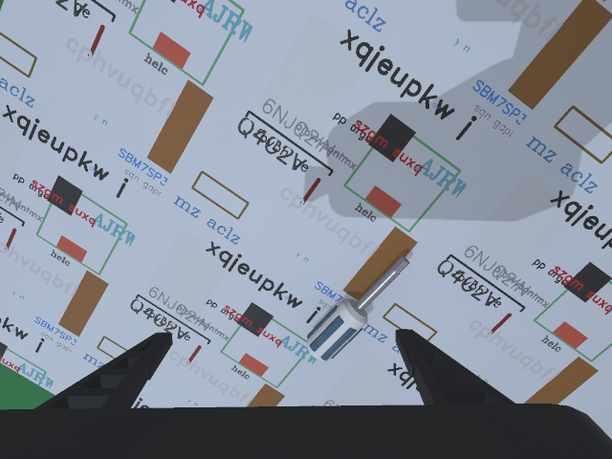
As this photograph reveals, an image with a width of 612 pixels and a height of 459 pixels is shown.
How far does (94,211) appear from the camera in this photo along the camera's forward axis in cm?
27.6

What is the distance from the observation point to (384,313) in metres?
0.278

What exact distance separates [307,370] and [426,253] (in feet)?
0.421

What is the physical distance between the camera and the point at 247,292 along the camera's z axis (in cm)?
28.4

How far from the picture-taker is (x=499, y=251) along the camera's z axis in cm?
25.5

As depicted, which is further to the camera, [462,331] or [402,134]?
[462,331]

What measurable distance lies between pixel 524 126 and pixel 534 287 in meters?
0.107

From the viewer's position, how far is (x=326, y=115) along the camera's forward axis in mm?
240

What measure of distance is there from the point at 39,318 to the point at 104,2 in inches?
9.45

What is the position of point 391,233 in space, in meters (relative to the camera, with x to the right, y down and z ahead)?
(0.057, 0.003, 0.259)

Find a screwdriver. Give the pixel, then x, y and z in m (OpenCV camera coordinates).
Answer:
[347, 318], at (0.028, 0.059, 0.257)

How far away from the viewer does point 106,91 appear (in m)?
0.249

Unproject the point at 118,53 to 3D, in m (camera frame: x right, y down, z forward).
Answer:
(-0.117, -0.110, 0.241)

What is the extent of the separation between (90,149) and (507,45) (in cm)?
26.7

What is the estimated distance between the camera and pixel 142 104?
0.817ft

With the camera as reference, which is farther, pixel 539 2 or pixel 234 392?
pixel 234 392

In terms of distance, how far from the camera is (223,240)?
27.3 cm

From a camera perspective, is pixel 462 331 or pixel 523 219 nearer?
pixel 523 219
